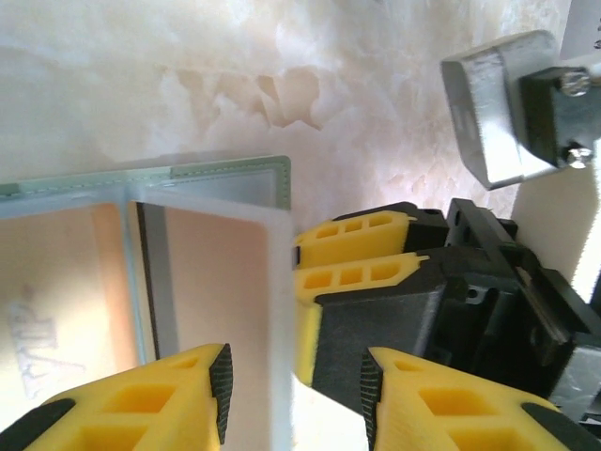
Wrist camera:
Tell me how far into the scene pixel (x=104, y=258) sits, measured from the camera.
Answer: 11.3 cm
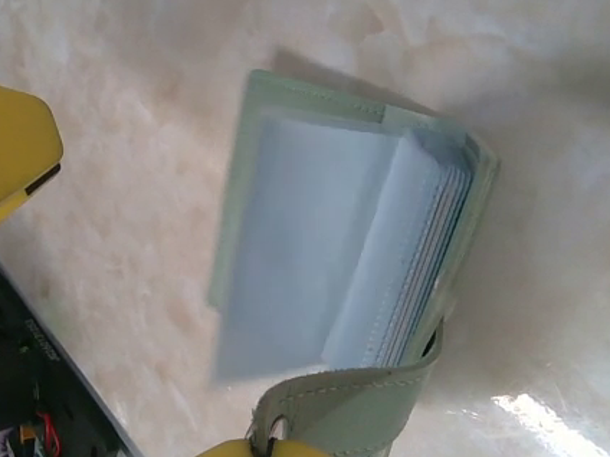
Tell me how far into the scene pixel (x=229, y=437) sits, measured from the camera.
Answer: 26.9 cm
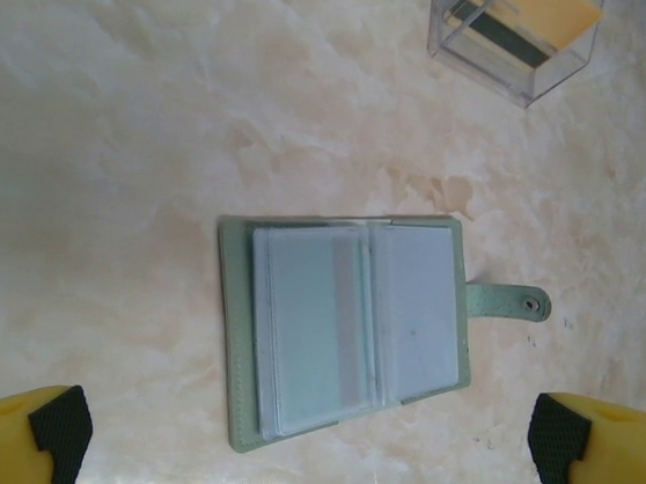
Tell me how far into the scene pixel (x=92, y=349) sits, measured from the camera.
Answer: 17.2 cm
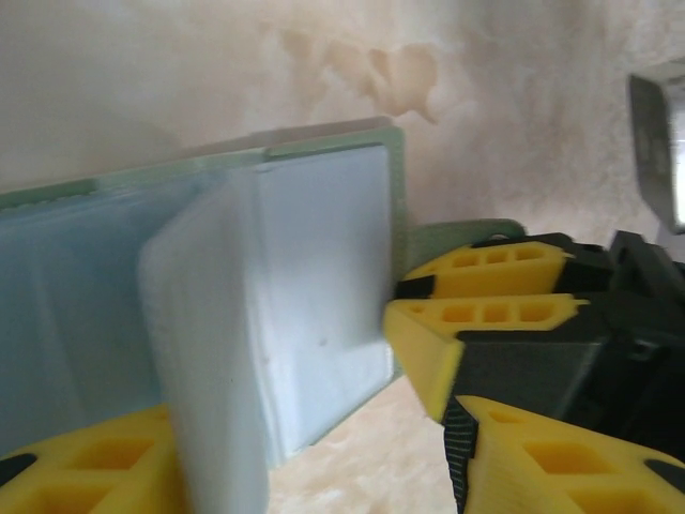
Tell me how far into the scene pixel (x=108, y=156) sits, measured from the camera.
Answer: 9.2 cm
